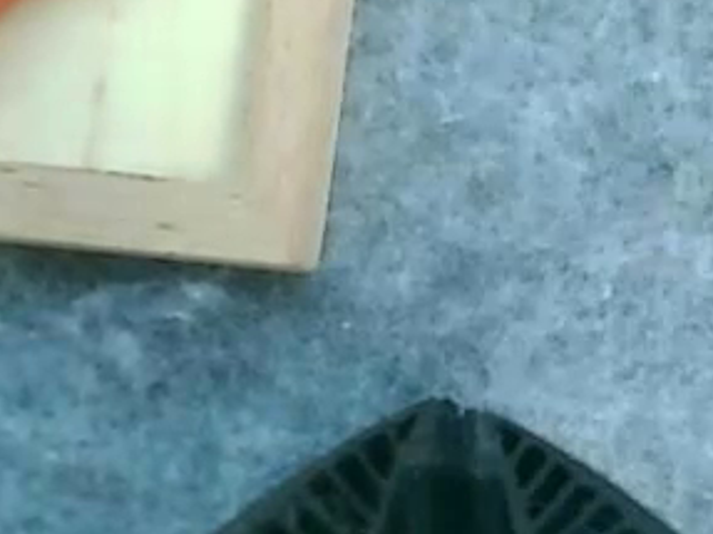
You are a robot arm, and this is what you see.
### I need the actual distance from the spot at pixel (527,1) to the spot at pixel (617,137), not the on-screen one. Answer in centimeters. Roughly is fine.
around 2 cm

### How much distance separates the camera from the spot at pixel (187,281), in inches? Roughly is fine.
around 6 in

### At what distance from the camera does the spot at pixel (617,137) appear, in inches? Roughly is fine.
around 5 in

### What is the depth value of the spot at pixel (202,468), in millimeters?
around 142 mm

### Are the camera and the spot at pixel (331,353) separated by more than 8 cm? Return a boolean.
true

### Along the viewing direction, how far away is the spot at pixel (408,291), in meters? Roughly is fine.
around 0.14 m

